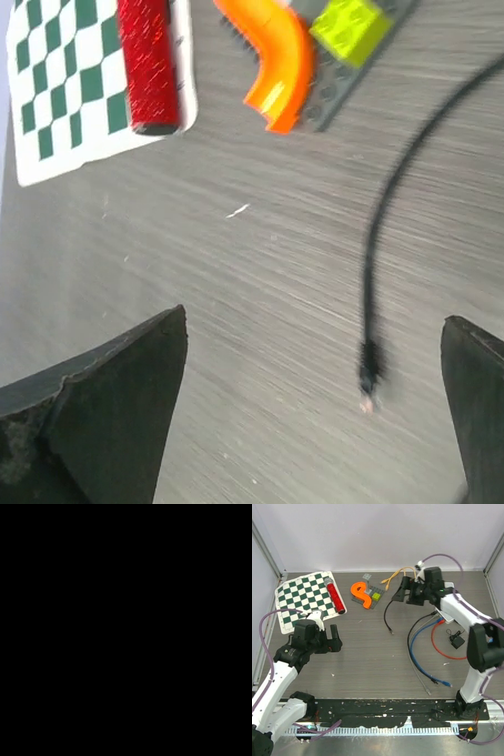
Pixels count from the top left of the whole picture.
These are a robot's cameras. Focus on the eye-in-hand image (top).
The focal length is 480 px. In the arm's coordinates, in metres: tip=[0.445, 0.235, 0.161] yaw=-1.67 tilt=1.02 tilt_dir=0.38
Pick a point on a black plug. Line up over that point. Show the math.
Black plug: at (367, 377)
Going straight down, the gripper lands at: (471, 293)
Gap right in the image ~ -0.059 m
Gap up in the image ~ -0.053 m
Image right, in the arm's axes = (cos(yaw), sin(yaw)) = (cos(-1.67), sin(-1.67)) = (-0.099, -0.995)
Image up, in the arm's axes = (-sin(yaw), cos(yaw)) = (0.995, -0.099)
Move = gap right * image right + gap up * image up = -0.059 * (-0.099, -0.995) + (-0.053) * (0.995, -0.099) = (-0.047, 0.064) m
New position = tip + move = (0.445, 0.235) + (-0.047, 0.064) = (0.398, 0.299) m
Length of the move = sqrt((-0.047)**2 + 0.064**2) = 0.079 m
Lined up before moving (within 0.02 m)? 0.079 >= 0.02, so no
